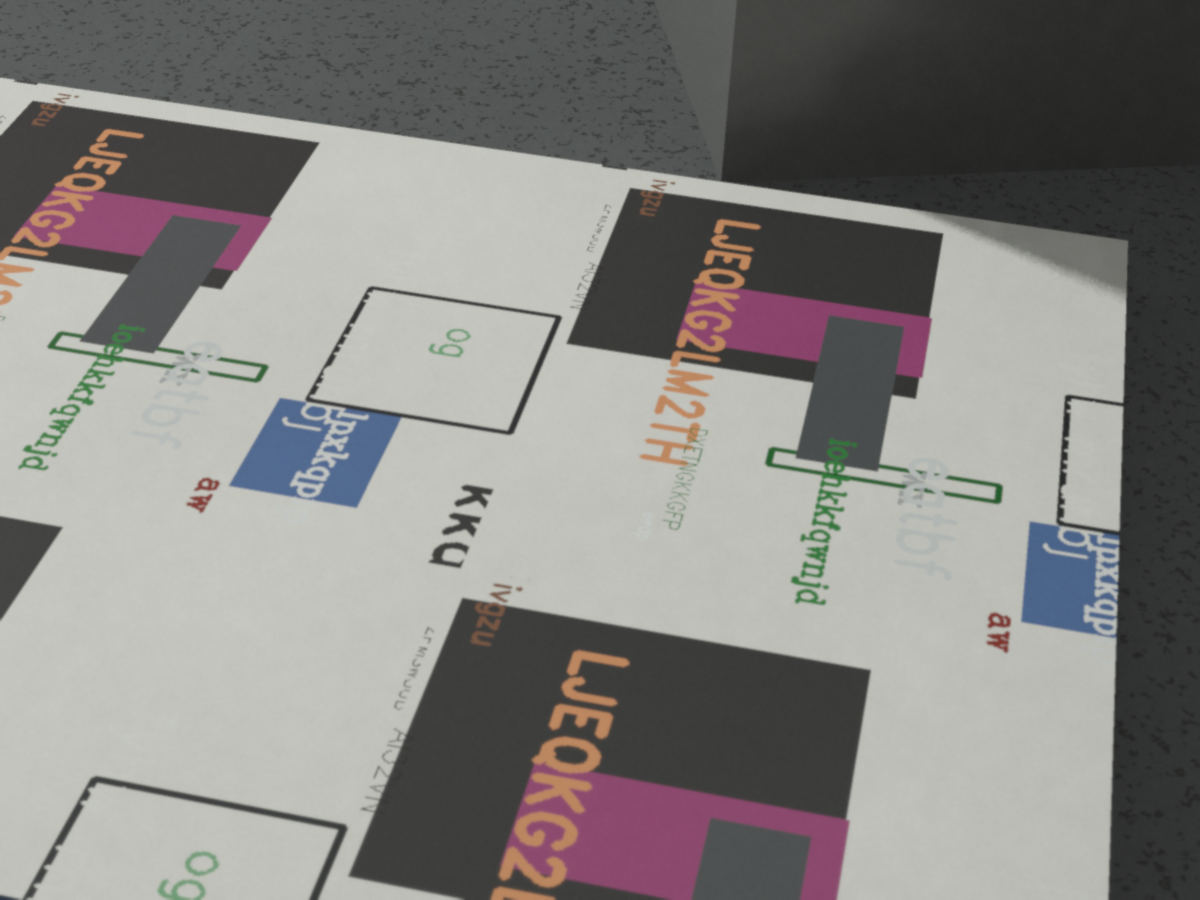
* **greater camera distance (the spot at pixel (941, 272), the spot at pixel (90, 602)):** the spot at pixel (941, 272)
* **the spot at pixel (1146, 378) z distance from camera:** 32.6cm
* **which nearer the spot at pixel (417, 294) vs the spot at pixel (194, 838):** the spot at pixel (194, 838)
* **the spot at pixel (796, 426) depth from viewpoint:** 29.5cm
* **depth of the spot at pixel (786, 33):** 35.2cm
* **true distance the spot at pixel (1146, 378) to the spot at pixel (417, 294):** 11.4cm
